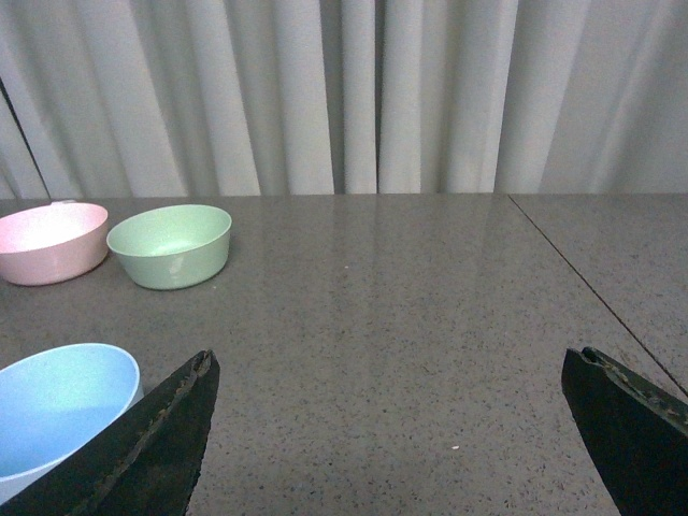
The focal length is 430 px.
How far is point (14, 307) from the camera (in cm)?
38.7
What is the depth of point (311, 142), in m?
0.600
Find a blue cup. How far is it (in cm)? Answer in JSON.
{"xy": [62, 392], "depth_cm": 22.3}
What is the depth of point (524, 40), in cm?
54.8
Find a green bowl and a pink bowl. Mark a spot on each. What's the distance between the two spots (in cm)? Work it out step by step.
Green bowl: pixel (173, 257), depth ≈ 38.0 cm
Pink bowl: pixel (39, 237), depth ≈ 47.1 cm
Offset across the image ≈ 18.9 cm
Depth offset = 47.1 - 38.0 = 9.1 cm
Distance = sqrt(offset across the image^2 + depth offset^2) = sqrt(18.9^2 + 9.1^2) = 21.0 cm
